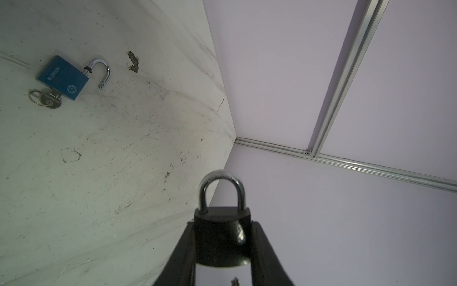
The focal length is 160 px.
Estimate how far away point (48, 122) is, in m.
0.200
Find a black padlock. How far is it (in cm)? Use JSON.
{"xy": [221, 223], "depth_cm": 8.4}
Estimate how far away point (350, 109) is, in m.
0.515
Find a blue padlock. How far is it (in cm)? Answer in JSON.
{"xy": [61, 76], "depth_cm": 19.3}
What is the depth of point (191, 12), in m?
0.393
